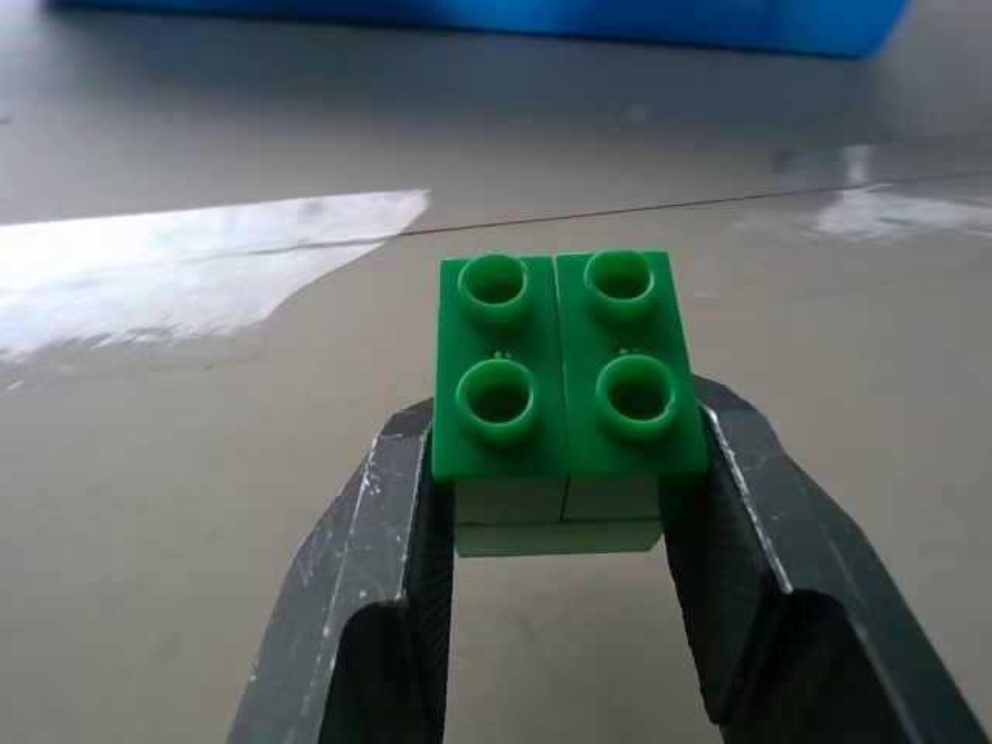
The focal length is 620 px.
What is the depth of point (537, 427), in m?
0.072
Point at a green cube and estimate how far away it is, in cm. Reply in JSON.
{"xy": [501, 437], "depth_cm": 6.9}
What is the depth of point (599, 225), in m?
0.171
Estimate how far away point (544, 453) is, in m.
0.071
